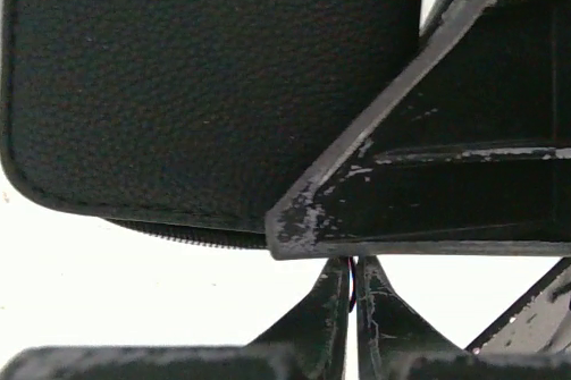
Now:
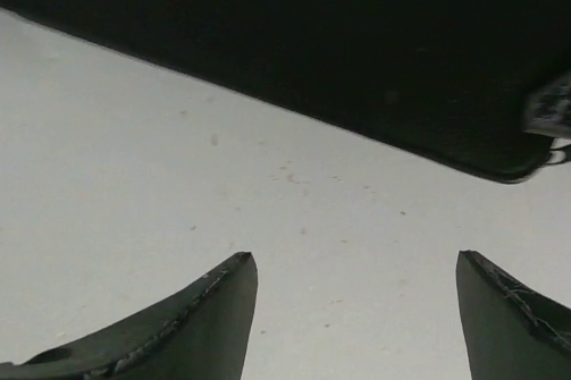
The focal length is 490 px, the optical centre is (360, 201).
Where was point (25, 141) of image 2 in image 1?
out of view
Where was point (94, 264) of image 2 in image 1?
out of view
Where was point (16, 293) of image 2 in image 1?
out of view
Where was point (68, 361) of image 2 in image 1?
on the gripper
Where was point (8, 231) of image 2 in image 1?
out of view
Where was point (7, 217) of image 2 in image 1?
out of view
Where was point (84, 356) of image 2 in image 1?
on the gripper
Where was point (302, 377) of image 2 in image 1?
out of view
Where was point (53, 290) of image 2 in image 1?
out of view
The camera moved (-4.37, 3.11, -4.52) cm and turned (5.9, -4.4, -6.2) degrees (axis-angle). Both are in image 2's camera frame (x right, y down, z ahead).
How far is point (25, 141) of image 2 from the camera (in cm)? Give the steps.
In image 1: out of view, so can't triangulate
Depth by eye: about 19.4 cm
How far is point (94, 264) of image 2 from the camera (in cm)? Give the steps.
In image 1: out of view, so can't triangulate
Depth by eye: about 21.4 cm
